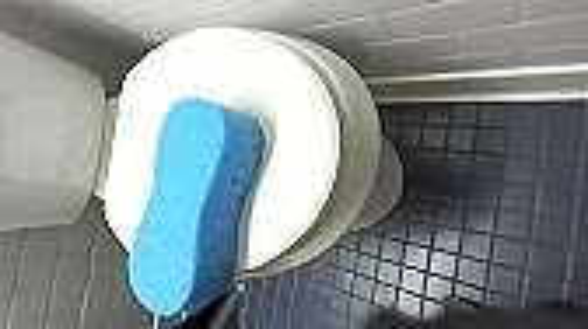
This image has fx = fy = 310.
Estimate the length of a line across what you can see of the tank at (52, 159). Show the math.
Real span ≈ 33.0 cm
Endpoints: (52, 57), (52, 225)
Span in pixels = 225 - 57 = 168 px
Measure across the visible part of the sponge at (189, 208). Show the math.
Real span ≈ 9.9 cm
Endpoints: (151, 199), (236, 220)
Span in pixels = √((236 - 151)² + (220 - 199)²) = 88 px
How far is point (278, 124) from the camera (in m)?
0.34
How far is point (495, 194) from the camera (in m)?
0.58
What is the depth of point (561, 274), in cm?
51.3
